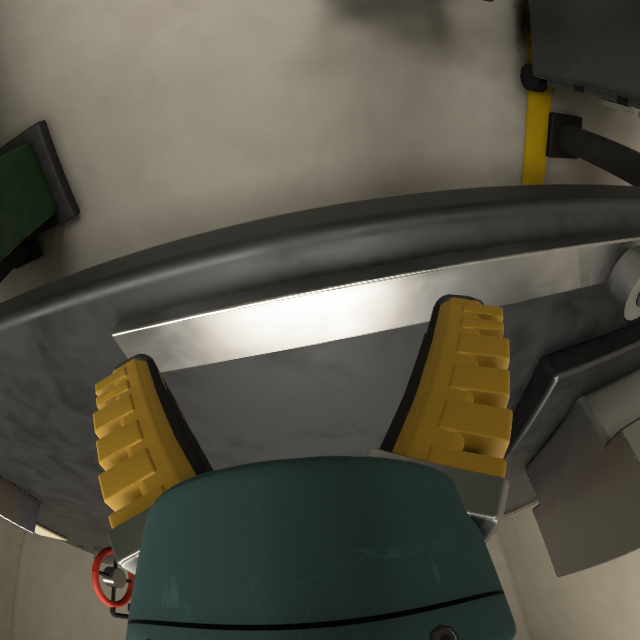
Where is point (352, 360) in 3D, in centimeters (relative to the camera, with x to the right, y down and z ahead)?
(2.8, 3.5, 28.7)

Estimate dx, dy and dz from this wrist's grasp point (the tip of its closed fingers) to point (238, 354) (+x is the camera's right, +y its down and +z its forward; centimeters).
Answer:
(-5.2, 0.9, 12.3)

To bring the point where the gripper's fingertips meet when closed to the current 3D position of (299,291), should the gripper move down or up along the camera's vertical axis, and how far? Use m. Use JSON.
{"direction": "up", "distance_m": 0.035}

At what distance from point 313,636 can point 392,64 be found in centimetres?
107.6

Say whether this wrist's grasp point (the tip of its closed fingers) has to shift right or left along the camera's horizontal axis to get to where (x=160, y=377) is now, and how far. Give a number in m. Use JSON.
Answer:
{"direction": "left", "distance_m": 0.047}

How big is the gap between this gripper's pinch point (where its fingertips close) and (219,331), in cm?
12.3

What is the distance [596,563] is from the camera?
10.05 inches

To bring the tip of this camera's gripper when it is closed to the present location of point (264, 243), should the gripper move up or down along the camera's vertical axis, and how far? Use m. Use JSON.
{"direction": "up", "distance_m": 0.066}

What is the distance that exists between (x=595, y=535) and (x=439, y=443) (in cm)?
49.3

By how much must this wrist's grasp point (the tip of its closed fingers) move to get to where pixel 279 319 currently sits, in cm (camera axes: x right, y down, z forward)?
(-1.9, -1.7, 10.7)

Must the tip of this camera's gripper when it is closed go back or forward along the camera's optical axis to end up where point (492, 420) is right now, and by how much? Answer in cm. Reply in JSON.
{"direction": "back", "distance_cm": 5.6}

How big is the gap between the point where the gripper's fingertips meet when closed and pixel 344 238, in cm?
11.9

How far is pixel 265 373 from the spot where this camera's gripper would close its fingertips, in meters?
0.174

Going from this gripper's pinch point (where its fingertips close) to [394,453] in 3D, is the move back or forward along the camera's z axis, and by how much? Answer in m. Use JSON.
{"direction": "back", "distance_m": 0.058}

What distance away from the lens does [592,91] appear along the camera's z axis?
0.507 m

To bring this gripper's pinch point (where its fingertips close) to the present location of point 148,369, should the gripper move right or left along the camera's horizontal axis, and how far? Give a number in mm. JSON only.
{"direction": "left", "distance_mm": 51}

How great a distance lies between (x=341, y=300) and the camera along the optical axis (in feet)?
0.721

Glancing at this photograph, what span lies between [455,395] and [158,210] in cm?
110.3

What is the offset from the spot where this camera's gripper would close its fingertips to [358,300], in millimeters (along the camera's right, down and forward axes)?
(34, -29, 105)

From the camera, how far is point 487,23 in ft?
2.103
